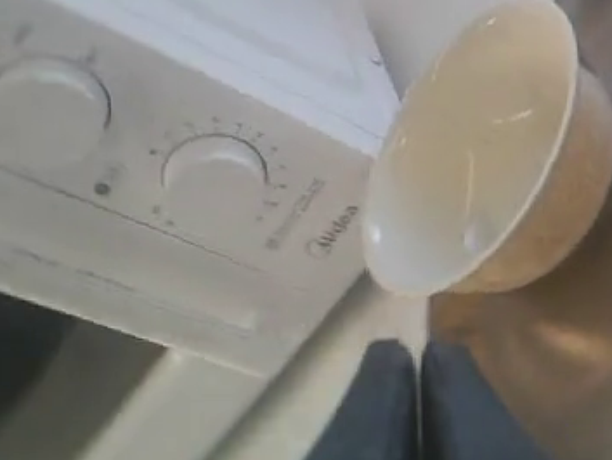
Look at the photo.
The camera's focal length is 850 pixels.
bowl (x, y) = <486, 150>
